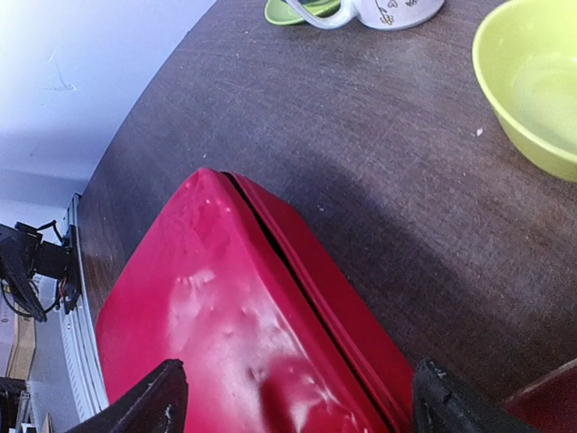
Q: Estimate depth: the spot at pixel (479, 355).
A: 11.9 centimeters.
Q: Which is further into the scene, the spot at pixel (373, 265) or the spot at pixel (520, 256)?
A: The spot at pixel (373, 265).
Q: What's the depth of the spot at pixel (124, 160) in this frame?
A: 44.9 centimeters.
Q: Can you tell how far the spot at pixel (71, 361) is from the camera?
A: 35.7 centimeters.
